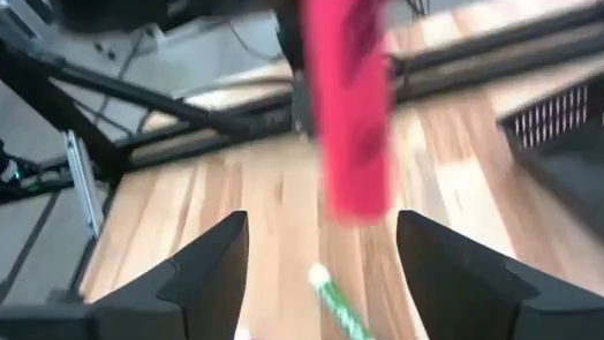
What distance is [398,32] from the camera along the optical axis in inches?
22.52

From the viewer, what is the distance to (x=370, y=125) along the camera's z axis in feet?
0.305

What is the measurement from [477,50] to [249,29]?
2194 mm

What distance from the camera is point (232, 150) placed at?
533mm

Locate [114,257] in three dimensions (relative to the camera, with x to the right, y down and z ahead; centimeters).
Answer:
(-24.4, 11.4, 47.9)

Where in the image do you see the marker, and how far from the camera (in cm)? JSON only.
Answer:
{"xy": [349, 122], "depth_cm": 9.3}

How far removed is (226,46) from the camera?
2418 millimetres

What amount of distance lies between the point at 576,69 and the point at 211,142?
45.7 cm

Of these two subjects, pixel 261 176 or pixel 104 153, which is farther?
pixel 104 153

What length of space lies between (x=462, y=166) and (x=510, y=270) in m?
0.349

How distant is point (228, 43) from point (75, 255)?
2.168m

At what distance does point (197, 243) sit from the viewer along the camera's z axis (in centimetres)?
8.3

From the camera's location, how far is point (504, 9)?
52.3 cm

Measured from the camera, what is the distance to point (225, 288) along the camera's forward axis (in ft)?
0.263

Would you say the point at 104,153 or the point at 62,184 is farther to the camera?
the point at 62,184

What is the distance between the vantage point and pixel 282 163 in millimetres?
485

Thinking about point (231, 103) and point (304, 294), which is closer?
point (304, 294)

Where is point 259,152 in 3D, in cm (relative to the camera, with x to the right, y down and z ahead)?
(-5.8, -2.4, 51.2)
